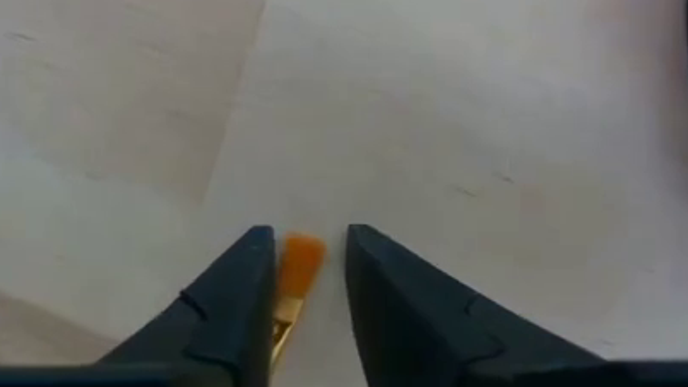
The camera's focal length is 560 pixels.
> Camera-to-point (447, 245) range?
10.9cm
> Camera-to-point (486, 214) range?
10.9cm
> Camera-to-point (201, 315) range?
6.9cm
